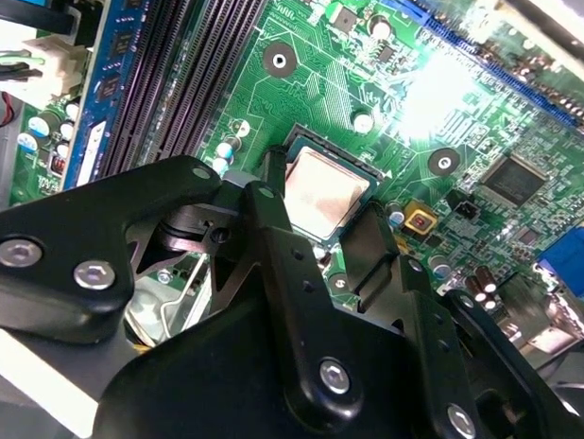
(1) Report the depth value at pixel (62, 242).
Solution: Depth: 2.7 inches.
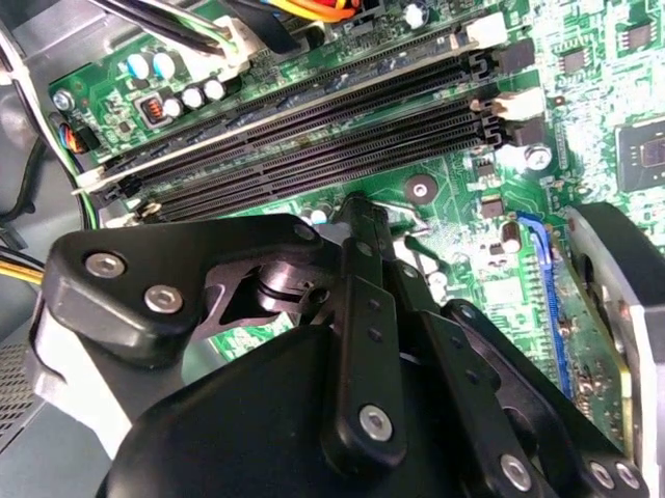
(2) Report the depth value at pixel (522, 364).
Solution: Depth: 4.1 inches.
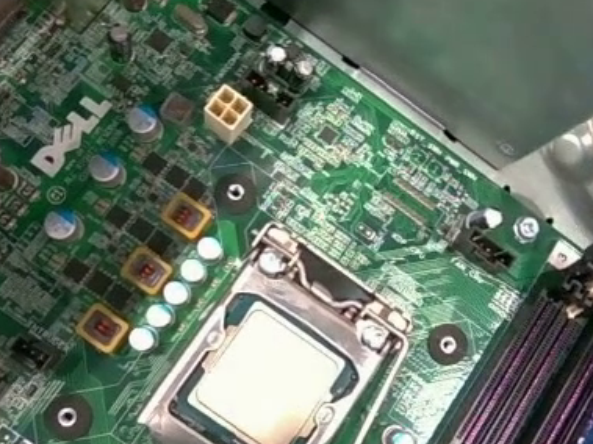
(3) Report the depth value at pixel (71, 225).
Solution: Depth: 6.4 inches.
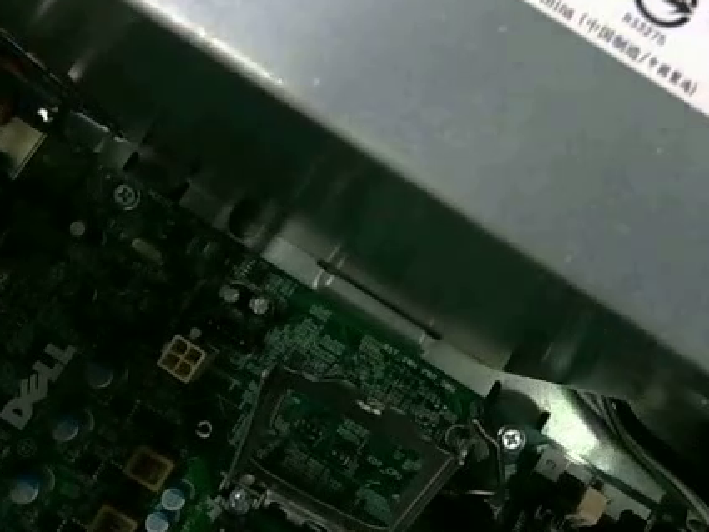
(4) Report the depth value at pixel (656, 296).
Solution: Depth: 2.1 inches.
